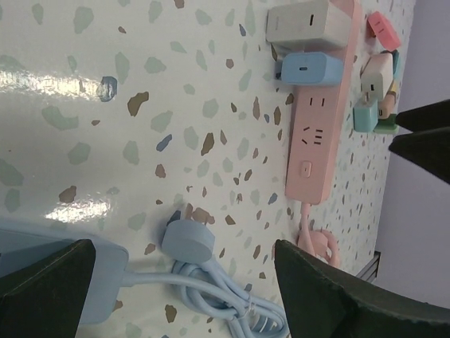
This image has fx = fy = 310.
1. Need the left-right offset of the white plug at pixel (309, 25) wrt the fingertips. Give it in cm. Format: JSON Use signs: + is right.
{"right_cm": 10.1}
2. Along the approach axis, how far is the white plug at pixel (309, 25) ahead of the jaws in cm? Format: JSON
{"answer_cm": 19.4}
